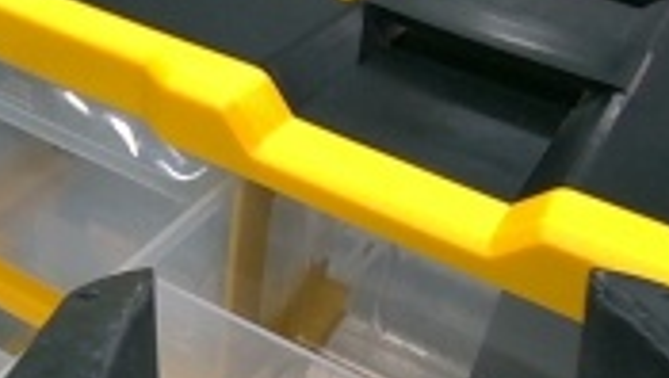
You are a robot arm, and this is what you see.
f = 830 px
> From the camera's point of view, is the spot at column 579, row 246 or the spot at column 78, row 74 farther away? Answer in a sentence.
Of the two, the spot at column 78, row 74 and the spot at column 579, row 246, the farther is the spot at column 78, row 74.
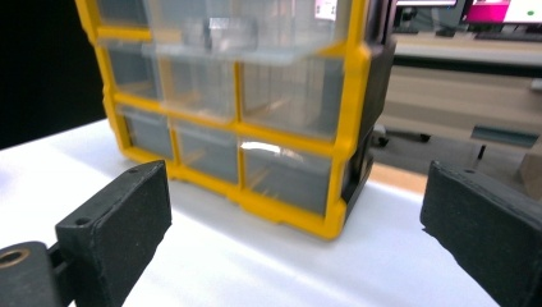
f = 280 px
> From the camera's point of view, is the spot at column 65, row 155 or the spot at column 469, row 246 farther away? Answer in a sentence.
Of the two, the spot at column 469, row 246 and the spot at column 65, row 155, the farther is the spot at column 65, row 155.
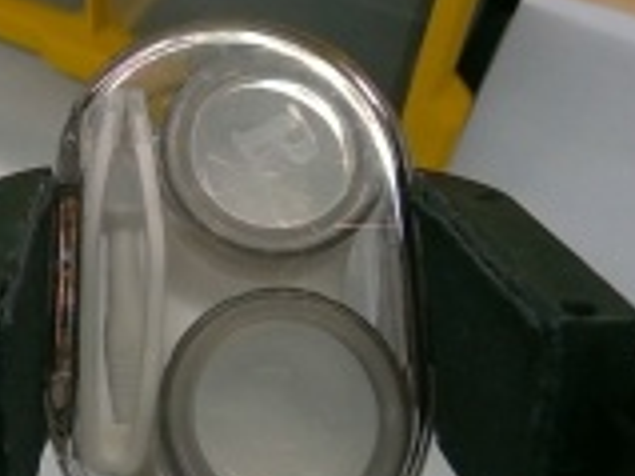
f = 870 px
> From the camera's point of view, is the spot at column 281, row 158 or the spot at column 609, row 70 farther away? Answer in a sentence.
Of the two, the spot at column 609, row 70 and the spot at column 281, row 158, the farther is the spot at column 609, row 70.
